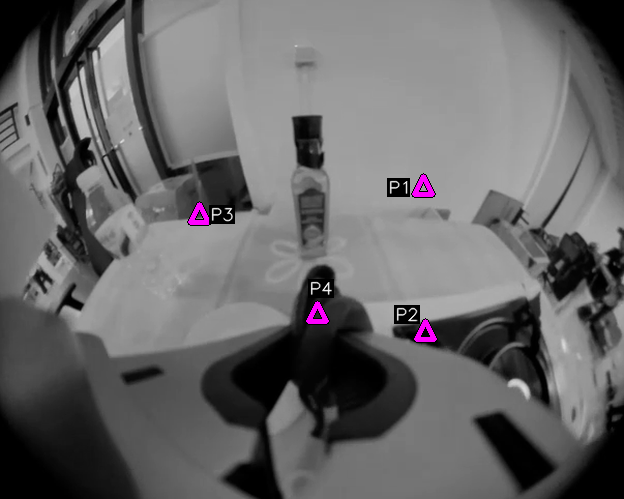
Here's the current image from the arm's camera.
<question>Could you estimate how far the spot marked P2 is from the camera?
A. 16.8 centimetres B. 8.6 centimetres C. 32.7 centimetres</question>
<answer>B. 8.6 centimetres</answer>
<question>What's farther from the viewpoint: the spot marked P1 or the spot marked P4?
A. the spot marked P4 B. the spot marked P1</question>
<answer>B. the spot marked P1</answer>
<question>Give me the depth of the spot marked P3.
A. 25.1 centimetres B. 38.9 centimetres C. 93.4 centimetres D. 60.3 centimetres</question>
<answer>C. 93.4 centimetres</answer>
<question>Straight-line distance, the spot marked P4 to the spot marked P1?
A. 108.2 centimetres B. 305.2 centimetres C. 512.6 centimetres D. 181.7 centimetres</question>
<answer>A. 108.2 centimetres</answer>
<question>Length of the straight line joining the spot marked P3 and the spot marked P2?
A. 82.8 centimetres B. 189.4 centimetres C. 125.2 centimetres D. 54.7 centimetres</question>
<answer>C. 125.2 centimetres</answer>
